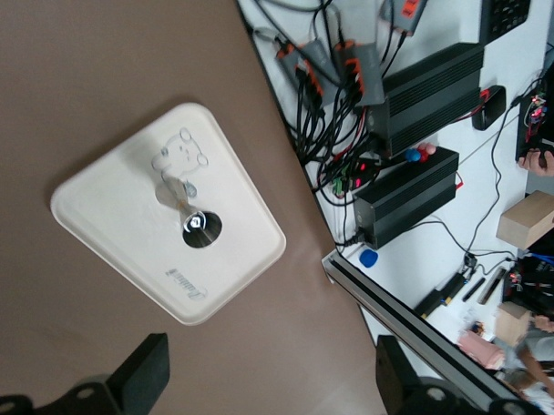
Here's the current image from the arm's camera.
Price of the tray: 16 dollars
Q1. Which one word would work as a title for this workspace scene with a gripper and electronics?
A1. Robotics

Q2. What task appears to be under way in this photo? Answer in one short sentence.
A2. The robot seems to be picking up or placing a small metal object on a tray.

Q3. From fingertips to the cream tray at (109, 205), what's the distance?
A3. 35.5 cm

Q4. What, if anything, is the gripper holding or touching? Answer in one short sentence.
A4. The gripper is not holding or touching anything.

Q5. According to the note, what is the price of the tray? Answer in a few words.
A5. 16 dollars

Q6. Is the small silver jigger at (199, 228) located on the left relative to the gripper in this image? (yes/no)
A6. yes

